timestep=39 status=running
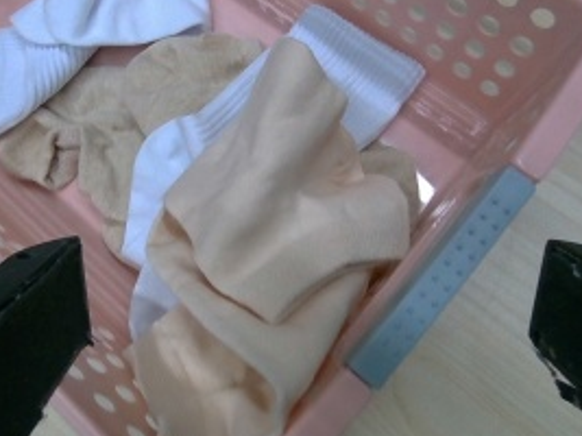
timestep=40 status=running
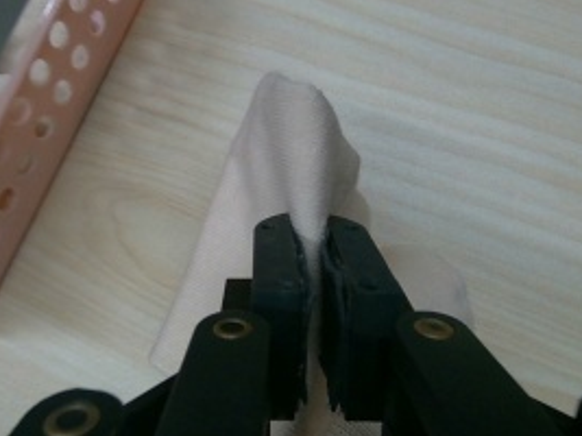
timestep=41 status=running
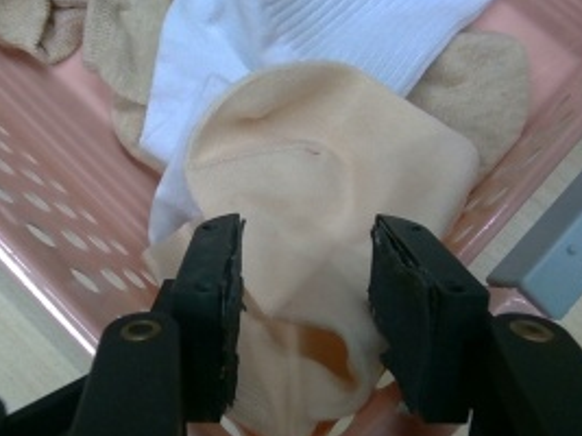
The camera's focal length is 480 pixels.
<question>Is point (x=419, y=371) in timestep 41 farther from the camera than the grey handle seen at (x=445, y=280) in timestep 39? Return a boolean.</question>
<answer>False</answer>
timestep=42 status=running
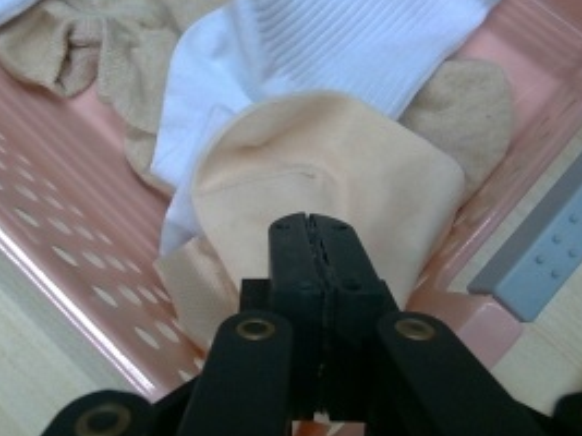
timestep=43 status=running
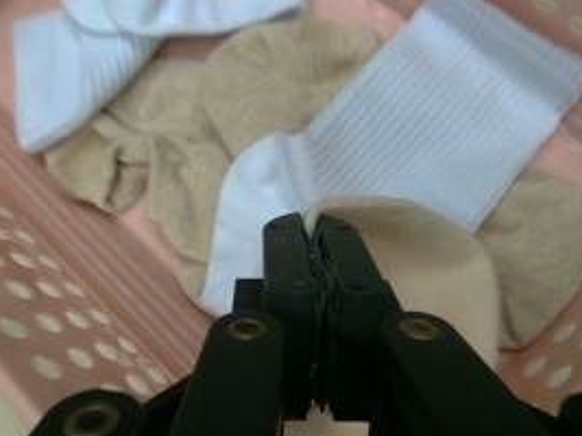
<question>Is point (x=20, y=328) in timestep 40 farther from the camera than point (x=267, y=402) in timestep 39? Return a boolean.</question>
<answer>True</answer>
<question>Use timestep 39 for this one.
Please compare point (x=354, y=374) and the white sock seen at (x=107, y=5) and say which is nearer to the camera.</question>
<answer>Point (x=354, y=374).</answer>
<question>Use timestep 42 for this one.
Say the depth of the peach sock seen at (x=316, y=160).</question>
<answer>15.8 centimeters.</answer>
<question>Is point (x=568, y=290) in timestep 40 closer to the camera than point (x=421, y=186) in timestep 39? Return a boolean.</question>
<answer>True</answer>
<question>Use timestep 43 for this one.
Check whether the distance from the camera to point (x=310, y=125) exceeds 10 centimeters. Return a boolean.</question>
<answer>True</answer>
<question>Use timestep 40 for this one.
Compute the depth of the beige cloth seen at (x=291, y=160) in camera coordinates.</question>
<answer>12.0 centimeters.</answer>
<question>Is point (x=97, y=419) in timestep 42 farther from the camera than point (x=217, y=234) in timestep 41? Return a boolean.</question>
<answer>False</answer>
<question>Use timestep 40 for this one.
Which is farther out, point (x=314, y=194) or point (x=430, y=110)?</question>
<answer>Point (x=430, y=110).</answer>
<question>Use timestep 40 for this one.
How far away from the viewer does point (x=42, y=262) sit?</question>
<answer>18.5 centimeters.</answer>
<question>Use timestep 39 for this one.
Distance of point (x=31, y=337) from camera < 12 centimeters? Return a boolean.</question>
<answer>True</answer>
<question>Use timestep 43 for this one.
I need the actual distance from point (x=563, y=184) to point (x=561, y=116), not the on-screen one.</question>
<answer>2.9 centimeters.</answer>
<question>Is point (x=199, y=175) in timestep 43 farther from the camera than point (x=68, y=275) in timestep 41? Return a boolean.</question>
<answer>True</answer>
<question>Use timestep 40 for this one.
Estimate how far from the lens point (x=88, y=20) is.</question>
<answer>16.8 centimeters.</answer>
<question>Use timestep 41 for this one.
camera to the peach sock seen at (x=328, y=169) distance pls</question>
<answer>13.5 centimeters.</answer>
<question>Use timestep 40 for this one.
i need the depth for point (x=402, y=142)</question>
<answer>18.3 centimeters.</answer>
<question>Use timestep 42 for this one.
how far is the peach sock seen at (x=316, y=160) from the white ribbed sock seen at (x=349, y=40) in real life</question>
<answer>5.8 centimeters.</answer>
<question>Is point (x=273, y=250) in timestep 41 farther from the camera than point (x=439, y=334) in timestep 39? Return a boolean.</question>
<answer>False</answer>
